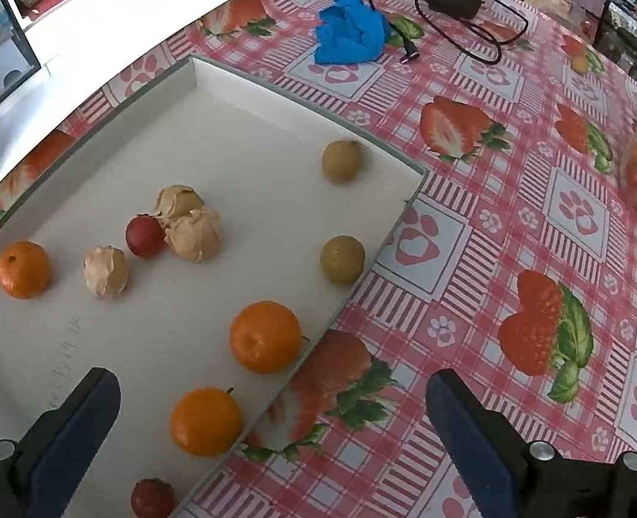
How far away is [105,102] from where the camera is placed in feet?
0.801

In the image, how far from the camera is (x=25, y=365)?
0.566 feet

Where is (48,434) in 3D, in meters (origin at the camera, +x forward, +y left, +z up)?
(0.061, 0.060, -0.041)

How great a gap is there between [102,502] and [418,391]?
19.0 cm

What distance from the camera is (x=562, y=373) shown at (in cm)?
20.7

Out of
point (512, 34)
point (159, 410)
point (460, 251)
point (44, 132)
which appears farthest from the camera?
point (44, 132)

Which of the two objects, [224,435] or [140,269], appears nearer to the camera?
[224,435]

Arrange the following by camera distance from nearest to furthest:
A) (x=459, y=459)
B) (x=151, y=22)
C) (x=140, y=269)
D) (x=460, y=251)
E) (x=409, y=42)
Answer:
(x=459, y=459) < (x=140, y=269) < (x=460, y=251) < (x=409, y=42) < (x=151, y=22)

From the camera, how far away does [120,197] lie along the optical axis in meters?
0.231

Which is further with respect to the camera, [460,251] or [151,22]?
[151,22]

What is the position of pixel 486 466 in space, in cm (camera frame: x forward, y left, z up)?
(7.1, -4.1, -4.8)

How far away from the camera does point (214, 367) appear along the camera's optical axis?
190 millimetres

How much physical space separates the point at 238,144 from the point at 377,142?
3.94 inches

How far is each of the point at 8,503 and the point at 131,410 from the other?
0.146 meters

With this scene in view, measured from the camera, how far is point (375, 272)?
0.227 meters

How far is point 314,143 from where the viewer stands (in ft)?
0.851

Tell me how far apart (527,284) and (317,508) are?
196 millimetres

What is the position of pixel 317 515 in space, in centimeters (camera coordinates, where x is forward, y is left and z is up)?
(16.3, -0.4, -13.5)

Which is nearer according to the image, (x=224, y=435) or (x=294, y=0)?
(x=224, y=435)

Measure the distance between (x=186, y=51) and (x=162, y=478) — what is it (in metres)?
0.335

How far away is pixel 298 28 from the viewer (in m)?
0.339

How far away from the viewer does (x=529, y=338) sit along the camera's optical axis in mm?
216

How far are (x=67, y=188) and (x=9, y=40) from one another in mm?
1353
